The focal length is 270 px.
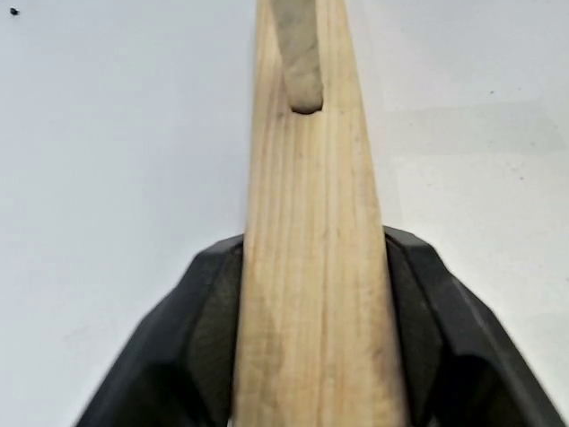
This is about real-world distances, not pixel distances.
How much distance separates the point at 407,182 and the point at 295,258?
0.201 feet

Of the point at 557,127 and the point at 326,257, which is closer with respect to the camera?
the point at 326,257

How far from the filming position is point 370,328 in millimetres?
67

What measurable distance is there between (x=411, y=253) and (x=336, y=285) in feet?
0.07

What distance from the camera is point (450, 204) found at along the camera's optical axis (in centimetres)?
10.1

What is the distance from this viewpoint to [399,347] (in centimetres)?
6.5

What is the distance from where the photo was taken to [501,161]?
10.6 cm

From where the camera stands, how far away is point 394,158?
11.4cm

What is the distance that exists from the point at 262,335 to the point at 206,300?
2.0cm

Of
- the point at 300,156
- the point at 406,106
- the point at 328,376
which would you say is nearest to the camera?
the point at 328,376

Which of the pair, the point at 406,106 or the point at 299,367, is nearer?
the point at 299,367

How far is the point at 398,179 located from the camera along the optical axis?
109 millimetres

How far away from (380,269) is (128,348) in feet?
0.21

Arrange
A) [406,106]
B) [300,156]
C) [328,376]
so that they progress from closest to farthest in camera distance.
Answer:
[328,376], [300,156], [406,106]

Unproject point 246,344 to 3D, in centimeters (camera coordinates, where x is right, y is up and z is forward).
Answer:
(-1.0, -3.4, 7.0)

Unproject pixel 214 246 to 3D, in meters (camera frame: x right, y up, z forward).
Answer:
(-0.021, -0.010, 0.082)

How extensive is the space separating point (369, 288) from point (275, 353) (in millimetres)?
30

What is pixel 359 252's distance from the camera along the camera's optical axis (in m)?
0.07

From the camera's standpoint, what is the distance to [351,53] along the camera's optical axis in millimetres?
109

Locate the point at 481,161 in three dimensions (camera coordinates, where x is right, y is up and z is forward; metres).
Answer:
(0.079, 0.021, 0.107)

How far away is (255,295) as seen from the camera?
74mm

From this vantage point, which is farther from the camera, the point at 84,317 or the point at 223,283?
the point at 84,317

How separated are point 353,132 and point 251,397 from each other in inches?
3.29
